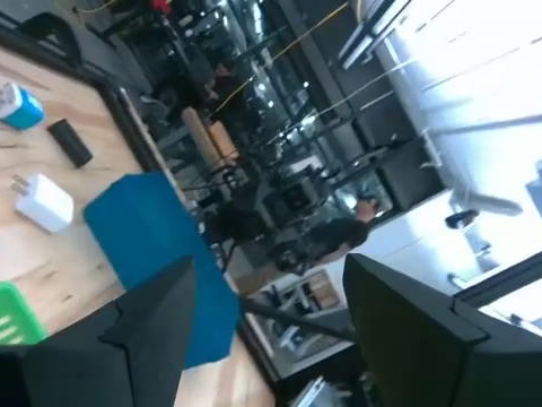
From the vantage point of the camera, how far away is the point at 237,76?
11.774 feet

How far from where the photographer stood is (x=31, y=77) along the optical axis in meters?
0.478

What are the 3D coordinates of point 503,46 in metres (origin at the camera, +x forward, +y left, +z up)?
(3.333, -2.008, 1.361)

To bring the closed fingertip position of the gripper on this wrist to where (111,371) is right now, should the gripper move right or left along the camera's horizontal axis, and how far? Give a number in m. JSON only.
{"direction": "left", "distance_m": 0.024}

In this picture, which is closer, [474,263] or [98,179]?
[98,179]

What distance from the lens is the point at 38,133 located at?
1.403ft

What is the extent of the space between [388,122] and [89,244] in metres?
4.144

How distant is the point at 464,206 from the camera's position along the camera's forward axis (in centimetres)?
421.9

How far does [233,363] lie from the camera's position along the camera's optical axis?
654mm

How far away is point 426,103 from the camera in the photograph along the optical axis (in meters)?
4.303

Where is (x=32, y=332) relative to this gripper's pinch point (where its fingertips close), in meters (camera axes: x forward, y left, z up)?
(0.099, 0.147, -0.059)

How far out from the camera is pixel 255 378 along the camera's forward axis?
0.725m

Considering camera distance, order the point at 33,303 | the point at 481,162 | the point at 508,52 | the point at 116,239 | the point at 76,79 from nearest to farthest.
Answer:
the point at 33,303
the point at 116,239
the point at 76,79
the point at 508,52
the point at 481,162

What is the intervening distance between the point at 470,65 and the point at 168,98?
9.895 ft

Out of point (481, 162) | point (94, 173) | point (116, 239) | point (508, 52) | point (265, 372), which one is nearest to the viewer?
point (116, 239)

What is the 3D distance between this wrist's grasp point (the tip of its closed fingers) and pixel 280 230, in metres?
0.495

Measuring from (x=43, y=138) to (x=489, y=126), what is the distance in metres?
4.178

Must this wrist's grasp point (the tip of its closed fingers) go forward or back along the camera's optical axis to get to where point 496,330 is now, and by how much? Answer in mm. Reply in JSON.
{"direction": "back", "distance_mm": 45}

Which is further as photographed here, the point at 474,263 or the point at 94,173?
the point at 474,263

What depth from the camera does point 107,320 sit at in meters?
0.063

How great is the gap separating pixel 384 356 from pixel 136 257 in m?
0.395

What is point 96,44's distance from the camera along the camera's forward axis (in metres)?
4.021

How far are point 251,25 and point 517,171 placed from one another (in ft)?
9.864

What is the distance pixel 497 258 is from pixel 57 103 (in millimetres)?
4455

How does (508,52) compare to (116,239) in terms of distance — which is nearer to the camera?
(116,239)

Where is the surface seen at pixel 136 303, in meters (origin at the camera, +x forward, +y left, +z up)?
(0.070, 0.027, -0.020)

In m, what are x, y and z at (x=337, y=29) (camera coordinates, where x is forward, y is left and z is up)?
(4.282, -0.750, 1.997)
